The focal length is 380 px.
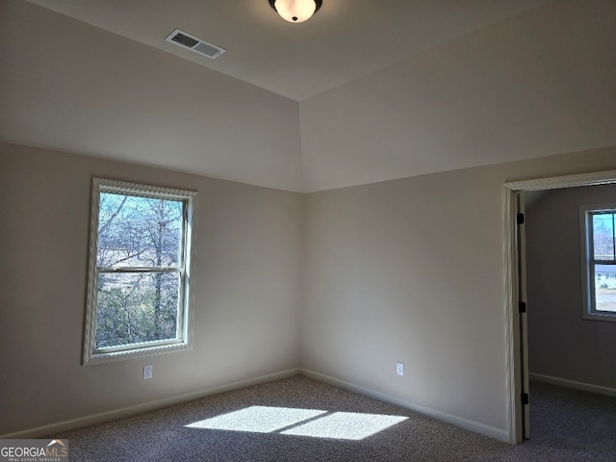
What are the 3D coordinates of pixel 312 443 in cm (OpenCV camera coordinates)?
(3, 162, 294)

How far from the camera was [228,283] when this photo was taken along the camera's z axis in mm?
4180

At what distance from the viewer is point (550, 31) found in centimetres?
228

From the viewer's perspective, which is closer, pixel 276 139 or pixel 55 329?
pixel 55 329

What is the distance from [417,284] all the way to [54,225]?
319 centimetres

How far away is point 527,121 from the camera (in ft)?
9.30

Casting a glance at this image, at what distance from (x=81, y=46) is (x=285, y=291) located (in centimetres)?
317

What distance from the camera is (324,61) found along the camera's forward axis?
9.61 ft

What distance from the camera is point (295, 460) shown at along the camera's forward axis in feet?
8.82

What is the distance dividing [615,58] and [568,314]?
10.7ft

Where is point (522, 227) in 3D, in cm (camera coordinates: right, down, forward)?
(178, -3, 320)

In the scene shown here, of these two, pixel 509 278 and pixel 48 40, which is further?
pixel 509 278

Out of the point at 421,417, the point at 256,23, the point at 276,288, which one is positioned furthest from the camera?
the point at 276,288

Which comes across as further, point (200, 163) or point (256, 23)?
point (200, 163)

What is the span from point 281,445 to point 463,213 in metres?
2.43

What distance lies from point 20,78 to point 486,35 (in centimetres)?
308

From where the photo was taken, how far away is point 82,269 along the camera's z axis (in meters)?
3.20

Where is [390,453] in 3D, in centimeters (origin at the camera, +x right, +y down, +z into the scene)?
(60, 161, 279)

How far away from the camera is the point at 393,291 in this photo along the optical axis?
12.8 feet

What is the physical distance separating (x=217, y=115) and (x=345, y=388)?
3128 millimetres

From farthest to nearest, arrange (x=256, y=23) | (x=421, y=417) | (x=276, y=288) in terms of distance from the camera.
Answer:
(x=276, y=288), (x=421, y=417), (x=256, y=23)

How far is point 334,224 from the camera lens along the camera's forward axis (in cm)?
456

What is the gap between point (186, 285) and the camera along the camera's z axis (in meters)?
3.88
